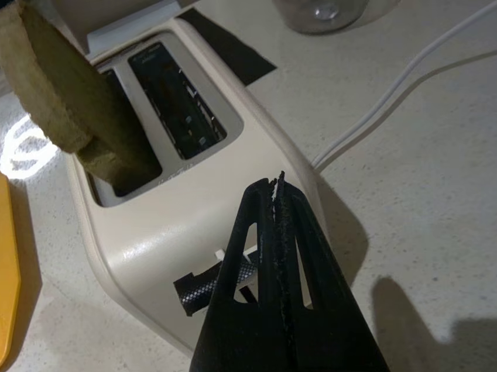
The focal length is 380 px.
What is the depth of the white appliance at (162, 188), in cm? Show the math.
Real size: about 12.6 cm
Edges: (88, 254), (259, 104)
Apparent size = sqrt((259 - 88)^2 + (254 - 104)^2) = 227 px
Depth = focal length * real size / apparent size = 380 * 12.6 / 227 = 21.1 cm
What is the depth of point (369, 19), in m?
0.50
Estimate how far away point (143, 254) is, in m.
0.19
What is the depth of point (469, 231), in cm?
31.6
